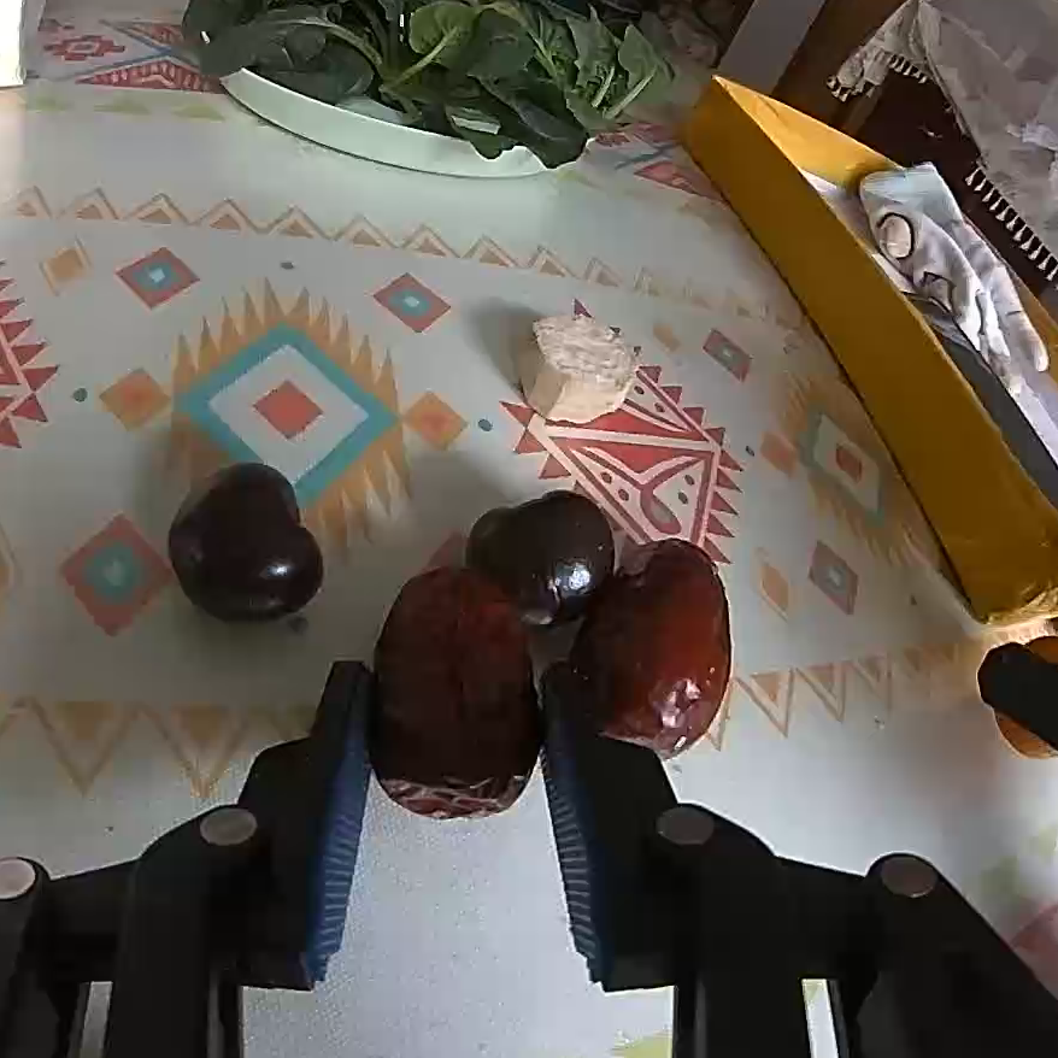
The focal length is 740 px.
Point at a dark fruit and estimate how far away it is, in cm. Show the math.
Pixel: (242, 552)
Endpoints: (210, 479), (273, 617)
Size in pixels = sqrt((273 - 210)^2 + (617 - 479)^2) = 152 px
Physical size ≈ 2.6 cm
Depth = focal length * physical size / size in pixels = 740 * 2.6 / 152 = 12.7 cm
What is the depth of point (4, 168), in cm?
18.7
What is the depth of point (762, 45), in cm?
235.4
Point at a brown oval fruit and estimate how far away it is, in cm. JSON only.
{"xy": [651, 656], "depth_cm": 12.2}
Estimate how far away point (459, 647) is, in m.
0.114
